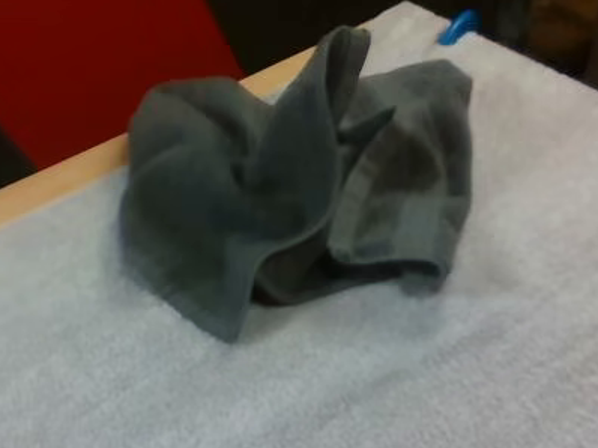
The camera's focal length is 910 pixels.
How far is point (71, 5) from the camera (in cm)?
105.8
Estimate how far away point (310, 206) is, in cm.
60.2
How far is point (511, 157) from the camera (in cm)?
68.2
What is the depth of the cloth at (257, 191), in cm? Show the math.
Real size ≈ 24.7 cm
Edge pixels: (121, 227), (469, 137)
Size in the image = √((469 - 121)² + (227 - 137)²) = 359 px
Distance = focal length × real size / size in the image = 910 × 24.7 / 359 = 62.6 cm
